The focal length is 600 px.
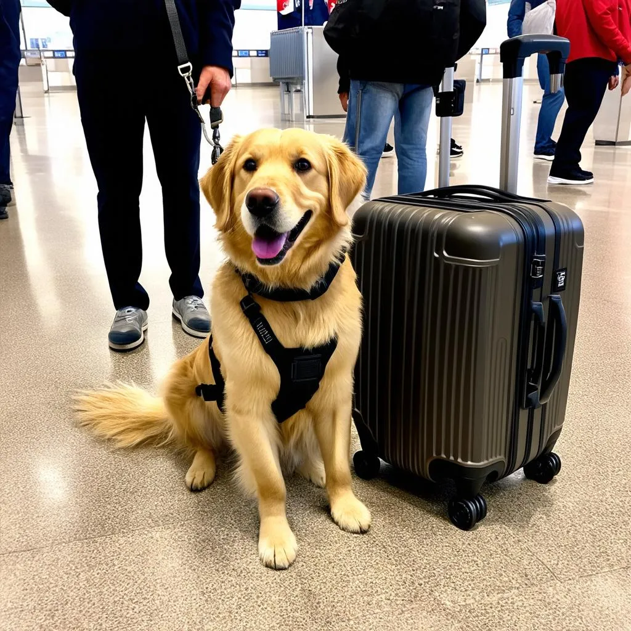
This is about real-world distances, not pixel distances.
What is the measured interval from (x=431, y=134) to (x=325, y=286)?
784 centimetres

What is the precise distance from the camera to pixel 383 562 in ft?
4.23

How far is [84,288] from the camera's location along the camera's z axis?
3145mm

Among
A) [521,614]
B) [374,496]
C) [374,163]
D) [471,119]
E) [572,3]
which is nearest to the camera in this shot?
[521,614]

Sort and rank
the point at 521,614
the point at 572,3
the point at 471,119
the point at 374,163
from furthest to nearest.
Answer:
the point at 471,119, the point at 572,3, the point at 374,163, the point at 521,614

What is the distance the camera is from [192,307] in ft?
8.45

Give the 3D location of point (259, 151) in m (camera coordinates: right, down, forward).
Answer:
(-0.12, -0.36, 1.30)

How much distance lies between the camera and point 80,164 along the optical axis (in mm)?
7008

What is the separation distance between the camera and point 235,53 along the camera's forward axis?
21922 millimetres

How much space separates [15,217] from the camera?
4.64 m

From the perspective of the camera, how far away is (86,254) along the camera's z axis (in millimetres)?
3693

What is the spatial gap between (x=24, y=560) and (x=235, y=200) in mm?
920

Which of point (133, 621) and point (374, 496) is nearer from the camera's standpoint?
point (133, 621)

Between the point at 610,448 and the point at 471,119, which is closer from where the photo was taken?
the point at 610,448

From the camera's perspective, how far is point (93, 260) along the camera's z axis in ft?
11.8

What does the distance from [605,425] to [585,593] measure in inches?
29.3

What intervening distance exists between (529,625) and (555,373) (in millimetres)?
510

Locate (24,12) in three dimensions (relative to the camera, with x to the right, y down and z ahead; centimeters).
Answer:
(-940, -979, 1922)

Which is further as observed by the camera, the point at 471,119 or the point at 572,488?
the point at 471,119

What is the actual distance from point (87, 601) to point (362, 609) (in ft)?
1.81

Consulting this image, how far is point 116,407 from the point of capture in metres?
1.85

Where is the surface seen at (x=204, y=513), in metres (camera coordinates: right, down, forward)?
(-0.28, 0.49, 1.47)

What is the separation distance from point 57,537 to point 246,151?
988 mm
